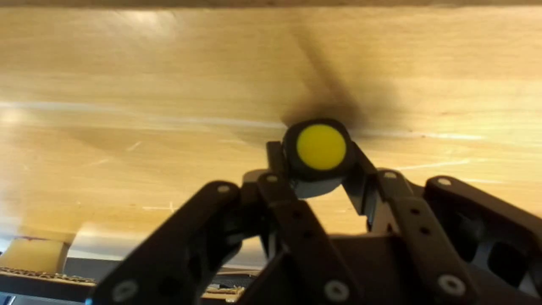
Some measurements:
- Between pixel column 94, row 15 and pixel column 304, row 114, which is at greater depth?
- pixel column 304, row 114
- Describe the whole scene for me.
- A black gripper is reaching over a shiny, light wood surface with some scratches and glare on it. Between its fingers is a dark round object with a yellow circle on the end facing the camera. Some cardboard edges show at the lower left.
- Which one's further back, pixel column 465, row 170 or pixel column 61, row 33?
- pixel column 465, row 170
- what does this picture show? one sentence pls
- A wrist-camera view of a black gripper with a dark, yellow-ended round object at its fingertips, above a glossy wooden surface.
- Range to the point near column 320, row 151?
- 14.0 cm
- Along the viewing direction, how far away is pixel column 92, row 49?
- 13.1 cm
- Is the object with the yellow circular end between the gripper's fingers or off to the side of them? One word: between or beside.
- Between
